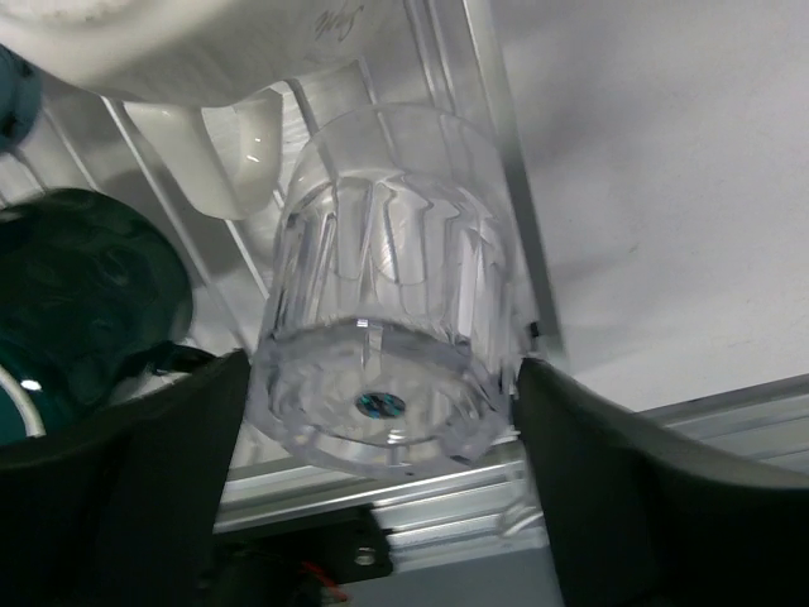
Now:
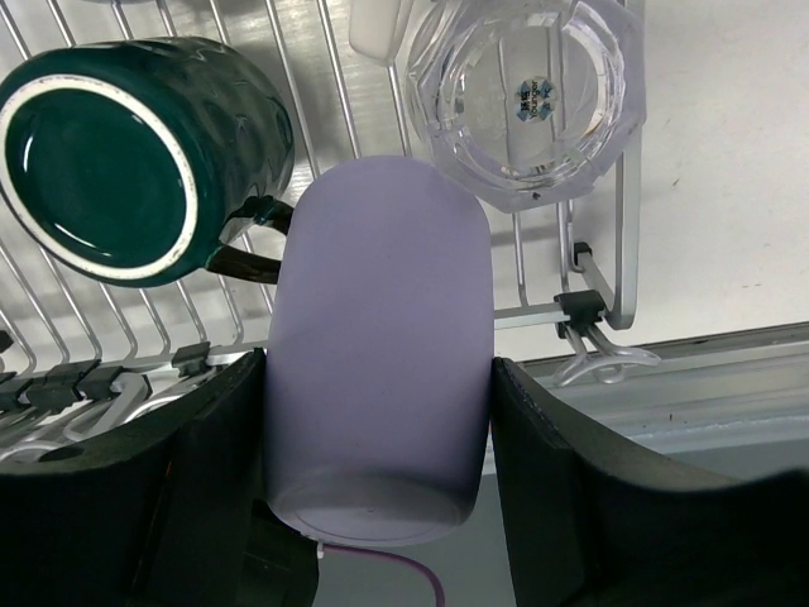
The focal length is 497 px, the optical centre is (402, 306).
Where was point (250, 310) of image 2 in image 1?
hidden
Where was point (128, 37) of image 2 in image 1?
[19, 176]
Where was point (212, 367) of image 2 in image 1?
hidden
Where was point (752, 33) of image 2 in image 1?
[690, 83]
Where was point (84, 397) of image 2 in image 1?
hidden
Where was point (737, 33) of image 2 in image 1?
[673, 85]
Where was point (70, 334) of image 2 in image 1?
hidden
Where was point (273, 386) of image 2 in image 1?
on the gripper
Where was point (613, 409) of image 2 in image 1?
hidden
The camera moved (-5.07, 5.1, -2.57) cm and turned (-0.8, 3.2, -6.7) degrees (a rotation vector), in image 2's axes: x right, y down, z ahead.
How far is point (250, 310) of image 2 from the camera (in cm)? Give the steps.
Match in image 1: hidden, so can't triangulate
Estimated depth ~ 34.1 cm
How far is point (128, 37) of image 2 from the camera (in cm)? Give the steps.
Match in image 1: (19, 176)
Lens distortion: small
Without the rotation = (19, 176) rotated by (0.8, -3.2, 6.7) degrees = (-10, 115)
Parallax in x = -10 - 128 = -138 px
Pixels from centre = -10 - 402 = -412 px
Depth = (focal length * move right - pixels from centre * move ahead) / parallax = (497 * (-5.07) - (-412) * (-2.57)) / (-138) = (-2519.79 - 1058.84) / (-138) = -3578.63 / (-138) = 25.9 cm
